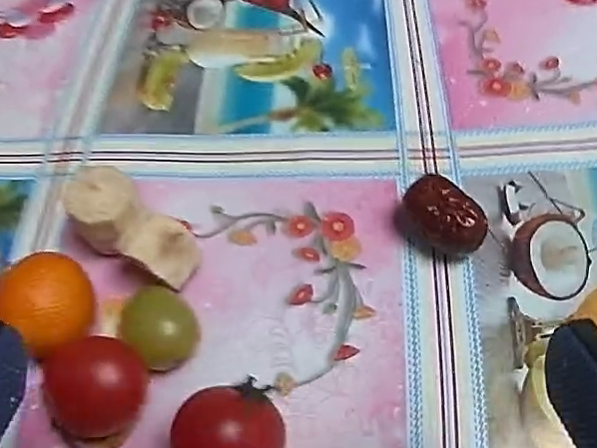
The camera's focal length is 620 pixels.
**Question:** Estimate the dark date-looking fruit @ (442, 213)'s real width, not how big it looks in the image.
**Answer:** 2.1 centimetres.

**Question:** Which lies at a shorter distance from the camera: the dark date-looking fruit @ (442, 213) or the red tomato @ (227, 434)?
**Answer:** The red tomato.

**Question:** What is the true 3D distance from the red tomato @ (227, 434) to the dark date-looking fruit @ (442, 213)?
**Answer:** 9.7 centimetres.

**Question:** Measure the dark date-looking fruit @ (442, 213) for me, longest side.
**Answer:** 3.0 centimetres.

